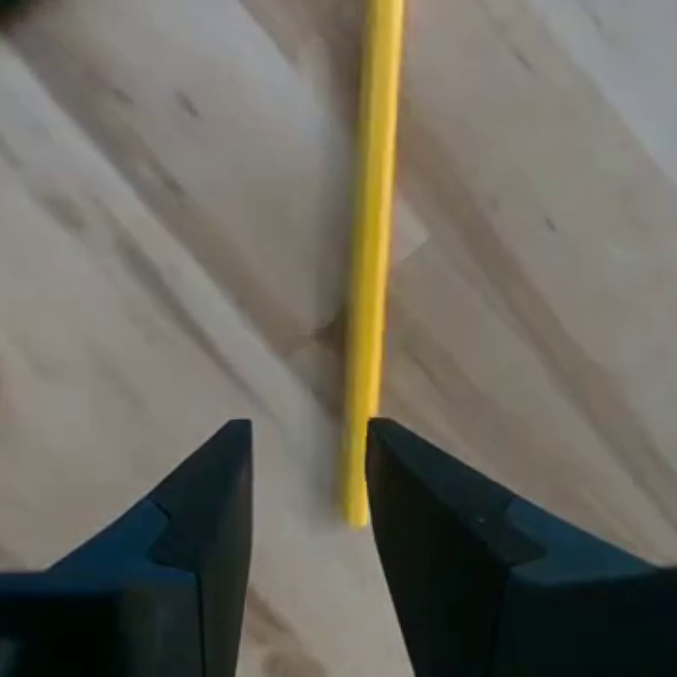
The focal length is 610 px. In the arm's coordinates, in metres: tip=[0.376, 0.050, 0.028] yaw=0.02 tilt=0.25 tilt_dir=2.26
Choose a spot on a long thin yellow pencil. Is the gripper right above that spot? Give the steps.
Long thin yellow pencil: pixel (365, 388)
Where the gripper would land: (326, 393)
Offset right in the picture ≈ 0.009 m
Offset up in the picture ≈ 0.004 m
Picture right, in the arm's axes = (cos(yaw), sin(yaw)) = (cos(0.02), sin(0.02)) = (1.000, 0.020)
Picture up, in the arm's axes = (-sin(yaw), cos(yaw)) = (-0.020, 1.000)
Move = offset right × picture right + offset up × picture up = 0.009 × (1.000, 0.020) + 0.004 × (-0.020, 1.000) = (0.009, 0.004) m
New position = tip + move = (0.376, 0.050) + (0.009, 0.004) = (0.385, 0.054) m
Length of the move = √(0.009² + 0.004²) = 0.010 m
Lined up (within 0.02 m)? 0.010 < 0.02, so yes
